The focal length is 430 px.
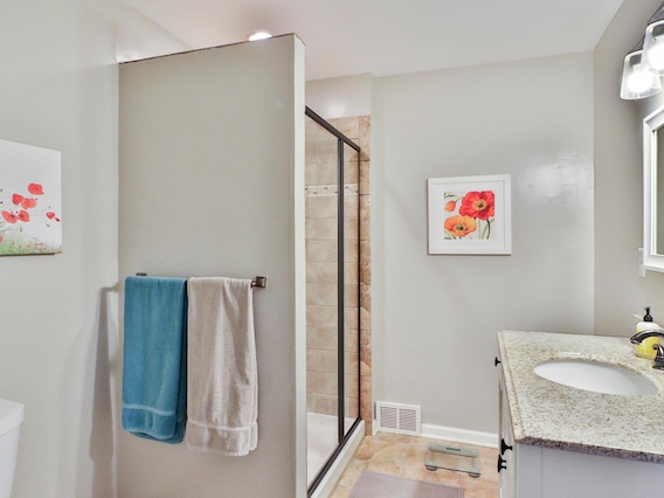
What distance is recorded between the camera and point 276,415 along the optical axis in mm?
1712

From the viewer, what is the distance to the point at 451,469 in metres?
2.52

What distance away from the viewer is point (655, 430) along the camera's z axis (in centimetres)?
105

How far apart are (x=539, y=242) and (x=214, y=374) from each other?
6.89 feet

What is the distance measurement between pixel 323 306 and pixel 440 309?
83 cm

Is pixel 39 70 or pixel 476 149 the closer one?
pixel 39 70

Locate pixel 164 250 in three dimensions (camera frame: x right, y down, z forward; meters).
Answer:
(-0.73, 0.01, 1.85)

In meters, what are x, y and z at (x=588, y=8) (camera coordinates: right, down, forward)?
(1.26, -1.18, 2.15)

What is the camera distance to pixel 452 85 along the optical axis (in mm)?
2845

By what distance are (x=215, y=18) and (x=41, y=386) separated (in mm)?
1831

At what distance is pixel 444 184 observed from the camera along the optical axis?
2835 millimetres

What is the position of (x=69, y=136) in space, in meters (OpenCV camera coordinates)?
(-1.03, -0.44, 1.64)

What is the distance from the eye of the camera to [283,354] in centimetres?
169

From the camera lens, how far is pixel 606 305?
2.46 m

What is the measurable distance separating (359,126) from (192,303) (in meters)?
1.76

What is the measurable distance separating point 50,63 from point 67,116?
189mm

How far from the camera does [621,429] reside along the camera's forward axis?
1052 millimetres

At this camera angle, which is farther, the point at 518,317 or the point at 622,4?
the point at 518,317

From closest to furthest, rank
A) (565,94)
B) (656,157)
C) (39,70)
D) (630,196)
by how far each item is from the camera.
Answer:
(39,70) < (656,157) < (630,196) < (565,94)

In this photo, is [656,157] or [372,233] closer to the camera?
[656,157]

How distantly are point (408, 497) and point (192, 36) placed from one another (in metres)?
2.72

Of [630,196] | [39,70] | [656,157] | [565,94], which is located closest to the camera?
[39,70]

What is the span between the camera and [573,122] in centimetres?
264
